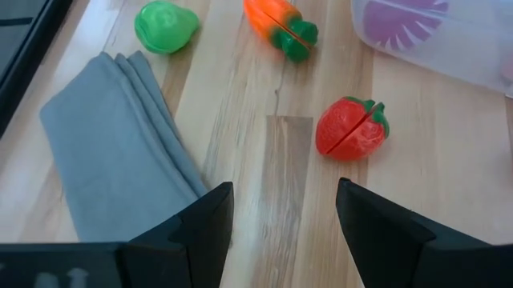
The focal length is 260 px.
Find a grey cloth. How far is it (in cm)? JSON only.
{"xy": [131, 177], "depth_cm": 21.8}
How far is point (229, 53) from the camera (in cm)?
26.1
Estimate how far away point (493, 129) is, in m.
0.177
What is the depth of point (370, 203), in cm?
8.0
